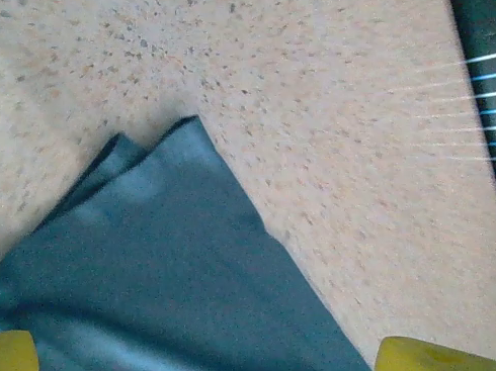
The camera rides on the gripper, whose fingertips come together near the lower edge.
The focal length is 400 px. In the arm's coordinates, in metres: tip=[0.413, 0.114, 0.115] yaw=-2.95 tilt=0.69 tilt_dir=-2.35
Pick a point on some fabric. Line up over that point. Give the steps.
Fabric: at (184, 338)
Going straight down, the gripper lands at: (77, 265)
Gap right in the picture ≈ 0.058 m
Gap up in the picture ≈ -0.049 m
Picture right, in the arm's axes = (cos(yaw), sin(yaw)) = (cos(-2.95), sin(-2.95)) = (-0.982, -0.190)
Picture up, in the arm's axes = (-sin(yaw), cos(yaw)) = (0.190, -0.982)
Move = gap right · picture right + gap up · picture up = 0.058 · (-0.982, -0.190) + (-0.049) · (0.190, -0.982) = (-0.066, 0.037) m
New position = tip + move = (0.413, 0.114) + (-0.066, 0.037) = (0.347, 0.151) m
Distance to move = √((-0.066)² + 0.037²) = 0.076 m
Already lined up (within 0.02 m)? 0.076 ≥ 0.02, so no
